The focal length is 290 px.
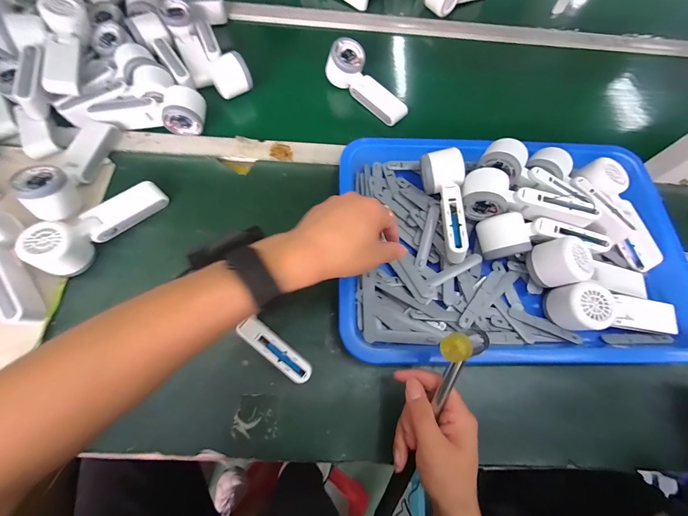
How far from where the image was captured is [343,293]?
364 mm

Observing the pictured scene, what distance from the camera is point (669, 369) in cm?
37.6

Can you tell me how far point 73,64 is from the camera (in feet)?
1.506

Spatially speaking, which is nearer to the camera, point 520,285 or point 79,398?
point 79,398

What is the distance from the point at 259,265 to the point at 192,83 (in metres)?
0.463

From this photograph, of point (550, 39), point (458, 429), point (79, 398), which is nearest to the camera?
point (79, 398)

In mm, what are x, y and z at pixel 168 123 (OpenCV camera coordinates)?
(-278, -212, 467)

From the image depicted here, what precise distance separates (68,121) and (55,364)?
0.477m

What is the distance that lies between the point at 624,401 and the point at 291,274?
16.41 inches

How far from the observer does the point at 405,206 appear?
0.431m

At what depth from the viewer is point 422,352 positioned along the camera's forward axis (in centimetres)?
35.1

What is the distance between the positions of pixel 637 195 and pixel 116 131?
0.820 meters

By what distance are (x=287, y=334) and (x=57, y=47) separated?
56.2 centimetres

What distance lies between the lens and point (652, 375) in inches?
14.48

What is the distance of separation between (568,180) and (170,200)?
0.586 meters

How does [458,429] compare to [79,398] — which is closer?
[79,398]

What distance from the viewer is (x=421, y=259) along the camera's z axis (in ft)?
1.325

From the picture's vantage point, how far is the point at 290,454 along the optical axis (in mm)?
332

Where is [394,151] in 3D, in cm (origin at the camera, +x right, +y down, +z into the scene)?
(7.8, -16.7, 46.2)

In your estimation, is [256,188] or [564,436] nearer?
[564,436]

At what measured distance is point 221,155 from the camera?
0.474 m

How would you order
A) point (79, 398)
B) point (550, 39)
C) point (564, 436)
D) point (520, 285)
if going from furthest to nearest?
point (550, 39), point (520, 285), point (564, 436), point (79, 398)

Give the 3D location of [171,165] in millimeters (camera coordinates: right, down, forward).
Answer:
(-265, -141, 453)
